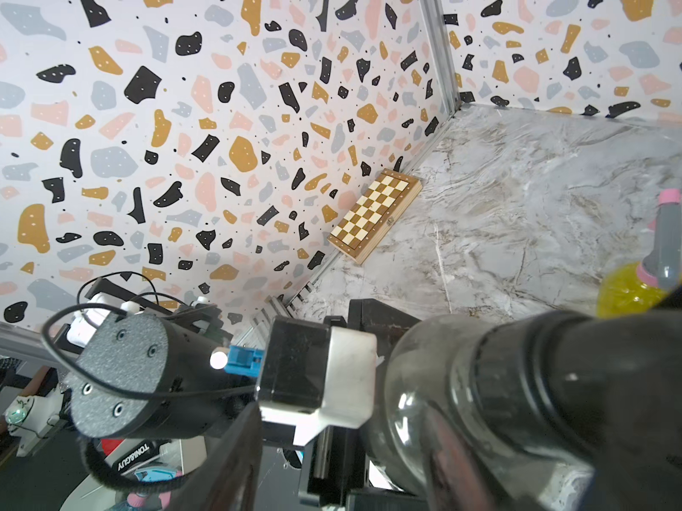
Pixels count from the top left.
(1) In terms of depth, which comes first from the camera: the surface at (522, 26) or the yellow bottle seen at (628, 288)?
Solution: Going with the yellow bottle seen at (628, 288).
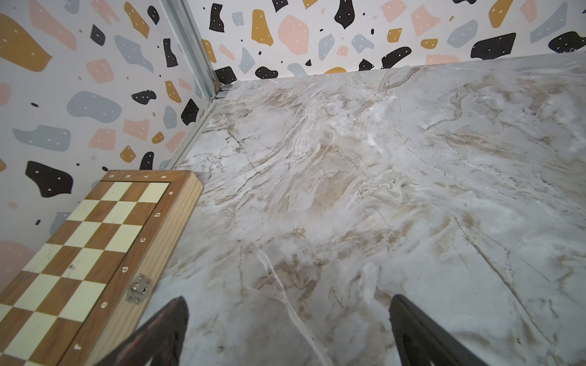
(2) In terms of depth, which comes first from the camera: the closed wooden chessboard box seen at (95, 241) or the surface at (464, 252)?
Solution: Going with the surface at (464, 252).
